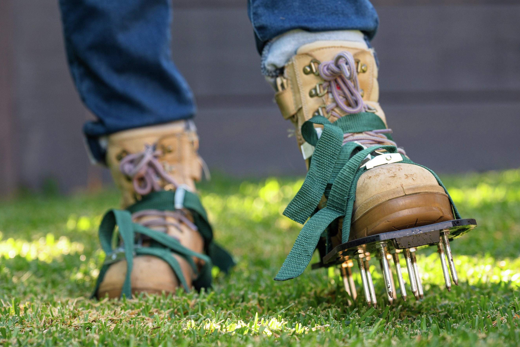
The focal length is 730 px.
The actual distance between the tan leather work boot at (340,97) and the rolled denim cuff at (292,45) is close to 6.9 cm.
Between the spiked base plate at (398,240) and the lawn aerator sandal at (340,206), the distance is 7.0 cm.
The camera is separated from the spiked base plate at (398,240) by 59.4 cm.
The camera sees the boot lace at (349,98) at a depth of 68.6 cm.
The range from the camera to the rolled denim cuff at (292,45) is 69.8 cm.
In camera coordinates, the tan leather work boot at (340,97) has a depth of 68.7 cm.
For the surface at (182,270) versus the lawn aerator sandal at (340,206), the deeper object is the surface at (182,270).
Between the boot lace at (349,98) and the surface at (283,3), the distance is 11.2 cm.
